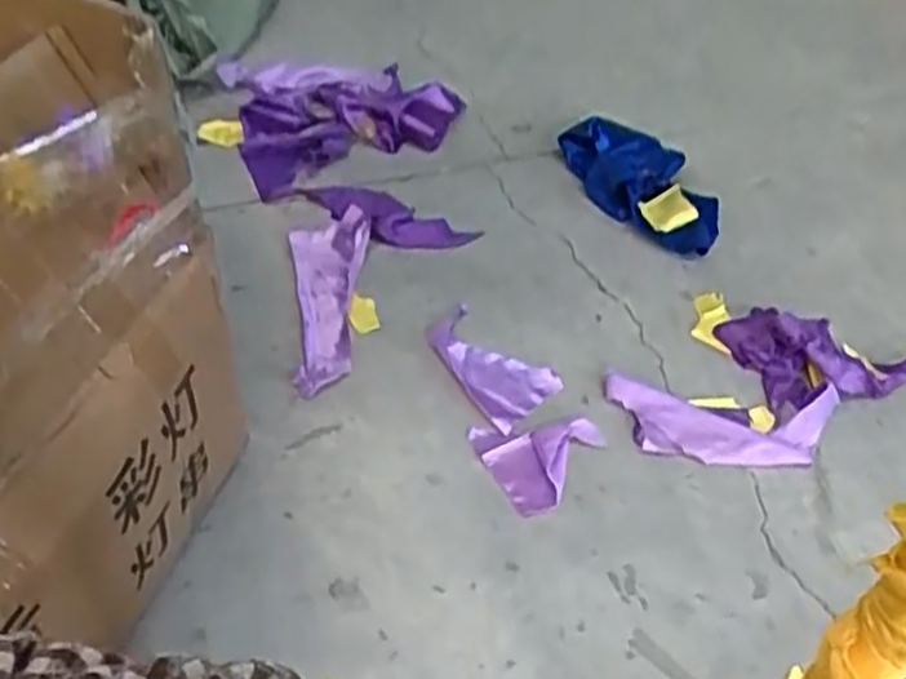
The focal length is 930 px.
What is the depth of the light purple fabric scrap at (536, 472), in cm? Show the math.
Opposite edges: (468, 439), (604, 439)
Physical size ~ 16.3 cm
Apparent size = 604 - 468 = 136 px
Distance = focal length * physical size / apparent size = 930 * 16.3 / 136 = 111.5 cm
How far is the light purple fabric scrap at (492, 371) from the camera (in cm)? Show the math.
Opposite edges: (449, 315), (533, 410)
Physical size ~ 16.8 cm
Apparent size = sqrt((533 - 449)**2 + (410 - 315)**2) = 127 px
Distance = focal length * physical size / apparent size = 930 * 16.8 / 127 = 123.0 cm
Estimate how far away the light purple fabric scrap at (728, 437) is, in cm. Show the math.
Opposite edges: (604, 391), (839, 402)
Physical size ~ 30.1 cm
Apparent size = sqrt((839 - 604)**2 + (402 - 391)**2) = 235 px
Distance = focal length * physical size / apparent size = 930 * 30.1 / 235 = 119.1 cm
